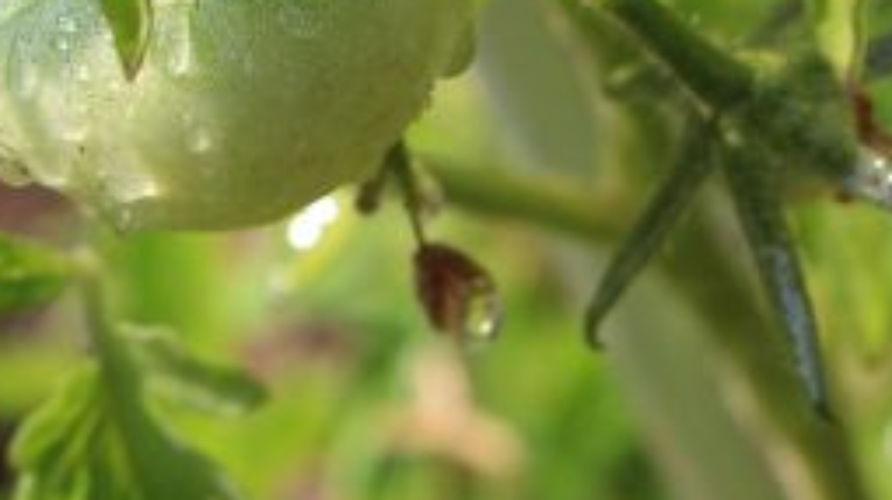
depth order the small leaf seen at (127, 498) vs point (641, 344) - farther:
Point (641, 344)
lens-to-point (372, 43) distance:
31 cm
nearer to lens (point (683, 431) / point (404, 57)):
Point (404, 57)
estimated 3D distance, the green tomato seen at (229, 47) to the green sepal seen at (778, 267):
6 cm
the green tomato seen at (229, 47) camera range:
31 cm
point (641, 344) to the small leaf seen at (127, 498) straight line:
9 cm
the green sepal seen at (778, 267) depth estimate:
33 cm
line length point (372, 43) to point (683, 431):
16 cm
